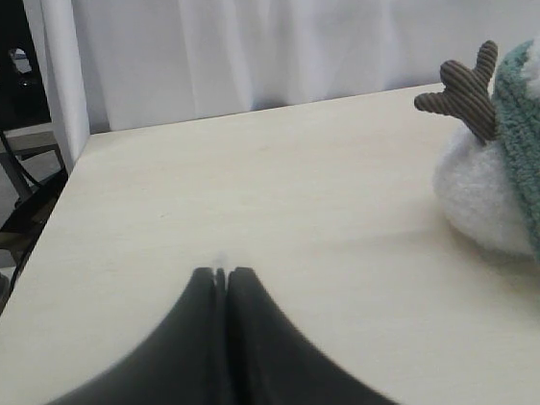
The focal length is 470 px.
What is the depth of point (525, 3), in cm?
61.4
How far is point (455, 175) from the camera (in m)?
0.353
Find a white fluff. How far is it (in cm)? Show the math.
Location: (475, 192)
Edges: (455, 132), (493, 248)
Apparent size = √((493 − 455)² + (248 − 132)²) = 122 px
Real size ≈ 9.2 cm
Distance from the camera = focal length × real size ÷ apparent size = 470 × 9.2 ÷ 122 = 35.4 cm
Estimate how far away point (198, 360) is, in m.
0.073
